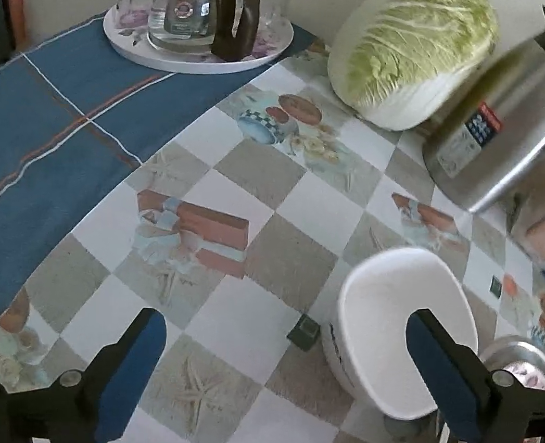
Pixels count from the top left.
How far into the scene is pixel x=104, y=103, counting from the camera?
27.8 cm
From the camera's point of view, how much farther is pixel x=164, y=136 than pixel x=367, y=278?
7.0 cm
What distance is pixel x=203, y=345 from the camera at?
20.1 cm
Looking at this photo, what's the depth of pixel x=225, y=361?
20.0 cm
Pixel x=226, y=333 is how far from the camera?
20.9 cm
